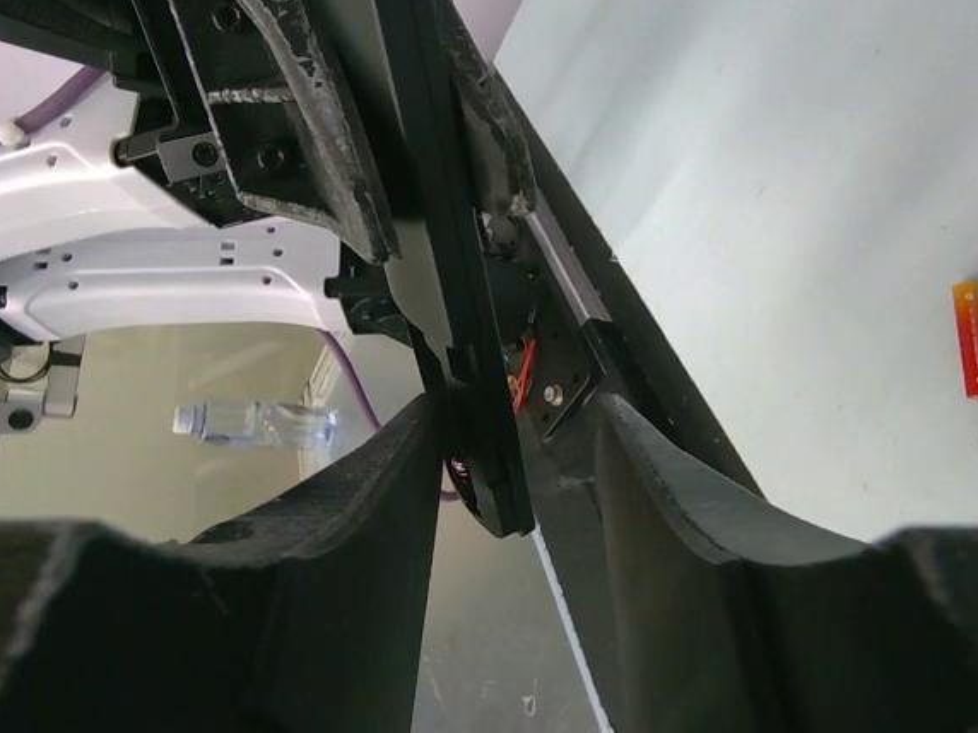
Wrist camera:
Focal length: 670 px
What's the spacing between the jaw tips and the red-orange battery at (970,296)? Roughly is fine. The distance separating the red-orange battery at (970,296) from the fingertips is 19 centimeters.
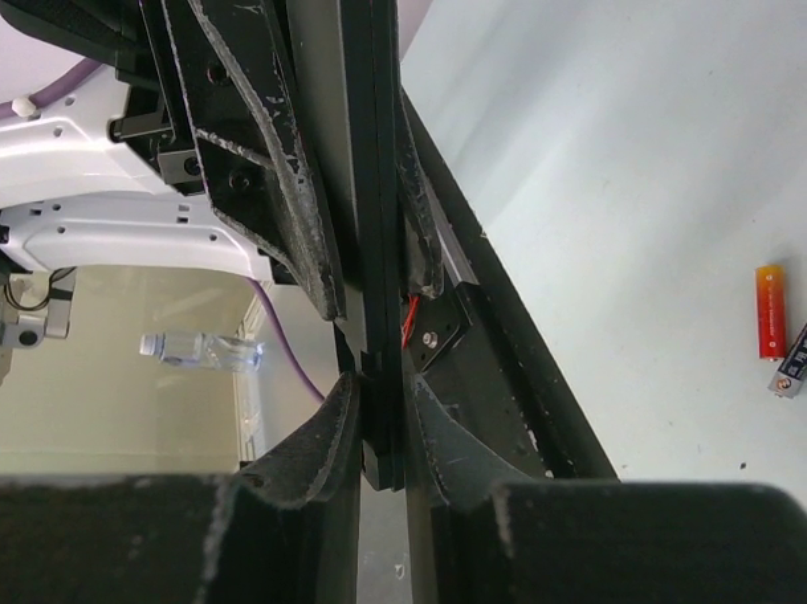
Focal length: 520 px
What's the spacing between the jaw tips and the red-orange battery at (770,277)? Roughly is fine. The distance separating the red-orange battery at (770,277) from the fingertips is 20 centimeters.
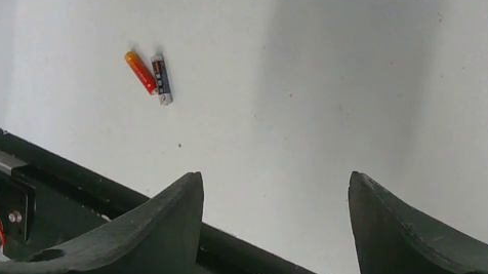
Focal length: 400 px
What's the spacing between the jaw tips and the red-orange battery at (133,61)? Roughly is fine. The distance separating the red-orange battery at (133,61) from the fingertips is 25 centimeters.
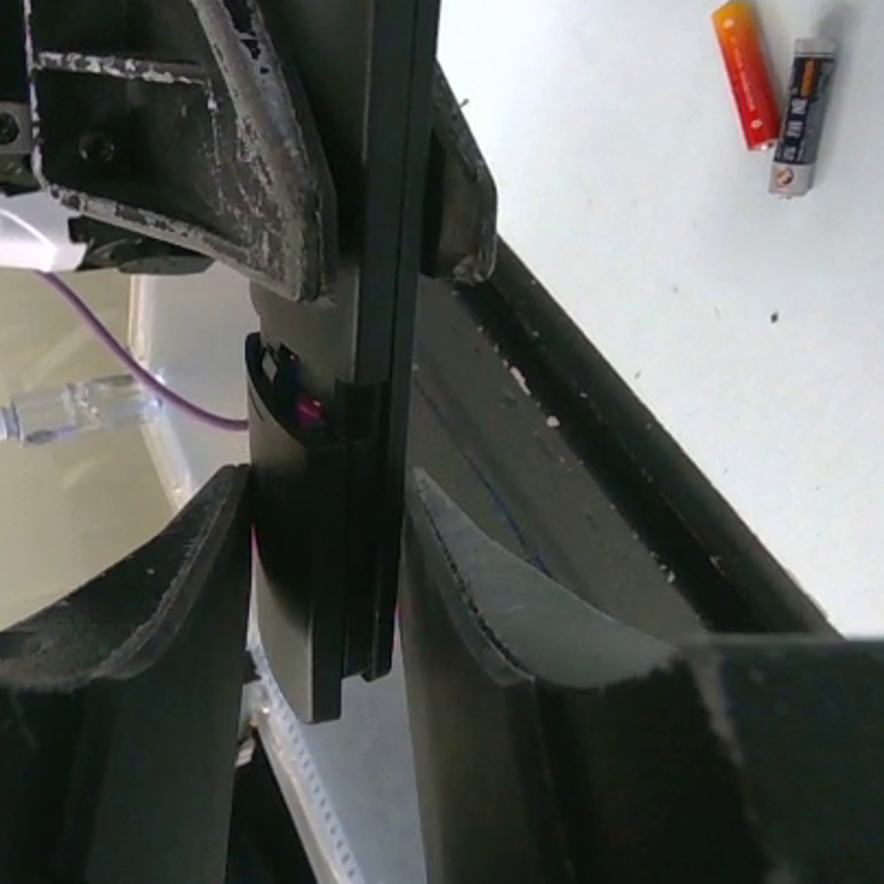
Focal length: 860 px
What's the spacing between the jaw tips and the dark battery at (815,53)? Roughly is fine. The distance separating the dark battery at (815,53) from the fingertips is 19 centimeters.
